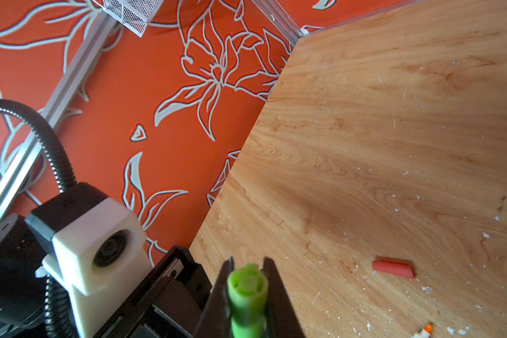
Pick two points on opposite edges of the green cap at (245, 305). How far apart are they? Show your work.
Actual size: about 1.0 cm
Edge pixels: (231, 305), (265, 305)
Size in pixels = 265 - 231 = 34 px
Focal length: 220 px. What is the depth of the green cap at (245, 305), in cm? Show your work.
Distance = focal length * actual size / size in pixels = 220 * 1.0 / 34 = 6.5 cm
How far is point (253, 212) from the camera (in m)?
0.491
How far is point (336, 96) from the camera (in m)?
0.451
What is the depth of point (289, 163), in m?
0.472
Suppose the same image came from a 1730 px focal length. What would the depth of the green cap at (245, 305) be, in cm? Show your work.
Distance = focal length * actual size / size in pixels = 1730 * 1.0 / 34 = 50.9 cm
